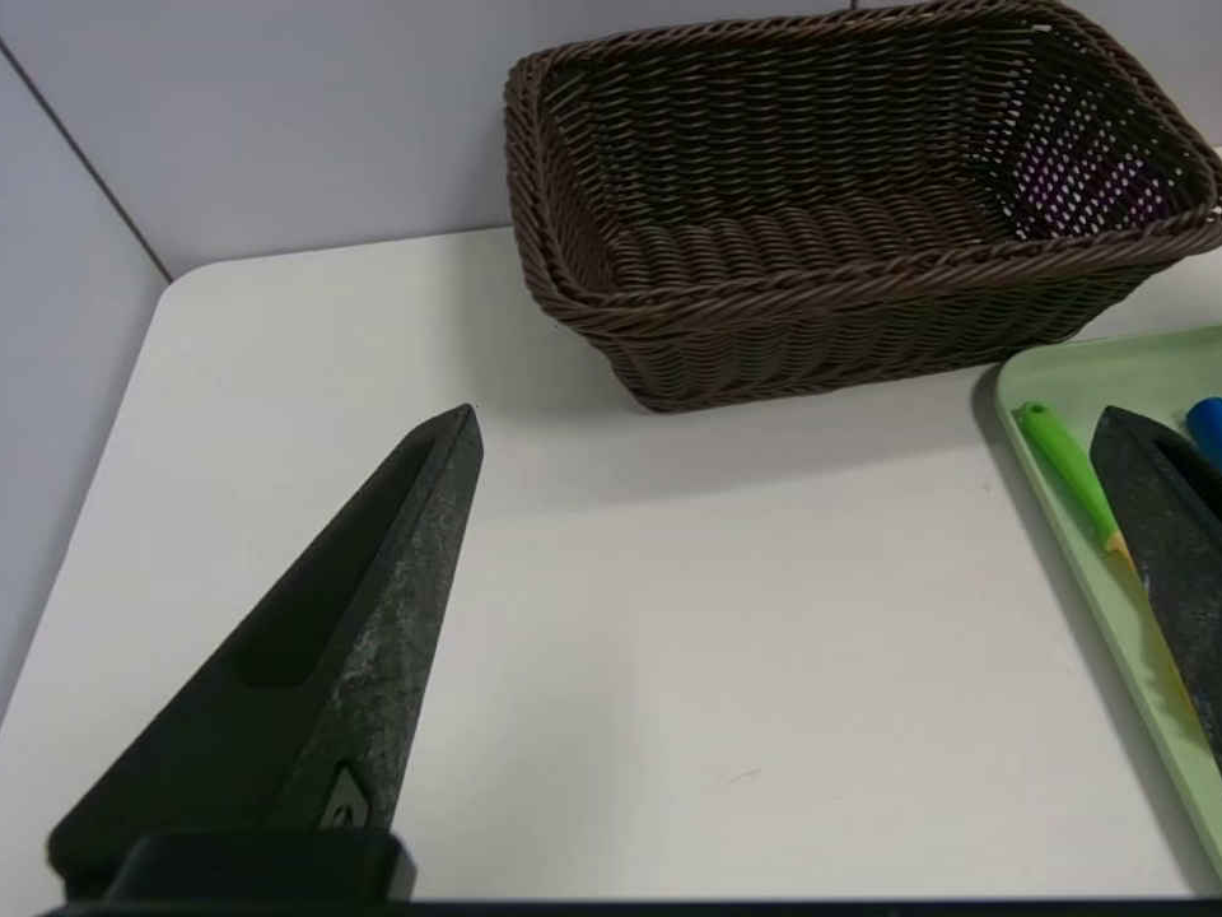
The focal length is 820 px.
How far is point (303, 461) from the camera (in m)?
0.393
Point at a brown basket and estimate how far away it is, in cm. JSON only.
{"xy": [842, 199], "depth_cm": 48.1}
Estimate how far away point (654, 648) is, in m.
0.330
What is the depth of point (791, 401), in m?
0.402
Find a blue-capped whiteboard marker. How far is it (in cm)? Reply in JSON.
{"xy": [1214, 428], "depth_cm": 36.7}
